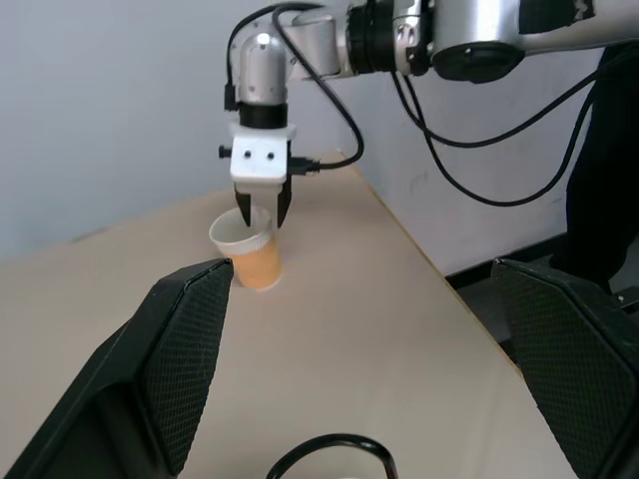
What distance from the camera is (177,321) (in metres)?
0.070

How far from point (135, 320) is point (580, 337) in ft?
0.260

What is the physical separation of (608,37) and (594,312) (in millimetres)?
296

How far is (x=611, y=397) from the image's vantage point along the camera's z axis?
2.46 inches

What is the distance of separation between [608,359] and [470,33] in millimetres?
285

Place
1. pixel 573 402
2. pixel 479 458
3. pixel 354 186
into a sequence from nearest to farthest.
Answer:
pixel 573 402 < pixel 479 458 < pixel 354 186

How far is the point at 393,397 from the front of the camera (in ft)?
1.061

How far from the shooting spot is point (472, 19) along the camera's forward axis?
0.280 m

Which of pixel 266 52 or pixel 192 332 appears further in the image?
pixel 266 52

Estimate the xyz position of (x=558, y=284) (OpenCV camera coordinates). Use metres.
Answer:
(0.048, 0.009, 0.078)

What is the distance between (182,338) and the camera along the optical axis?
0.233 feet

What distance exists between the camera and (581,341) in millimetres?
69

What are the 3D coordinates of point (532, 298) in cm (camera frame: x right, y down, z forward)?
(4.7, 1.3, 8.6)

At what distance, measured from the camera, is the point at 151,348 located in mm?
63

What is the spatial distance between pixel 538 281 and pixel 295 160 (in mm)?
284

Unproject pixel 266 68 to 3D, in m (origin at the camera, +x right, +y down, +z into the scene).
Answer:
(-0.044, -0.144, 0.326)

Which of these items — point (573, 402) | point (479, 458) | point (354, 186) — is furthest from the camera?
point (354, 186)

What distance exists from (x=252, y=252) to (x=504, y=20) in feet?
1.015

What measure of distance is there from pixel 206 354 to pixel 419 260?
38.4 centimetres

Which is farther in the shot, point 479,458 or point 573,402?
point 479,458

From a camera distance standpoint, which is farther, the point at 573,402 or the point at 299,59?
the point at 299,59

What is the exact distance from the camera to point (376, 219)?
511 mm

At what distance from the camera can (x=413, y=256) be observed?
448 mm
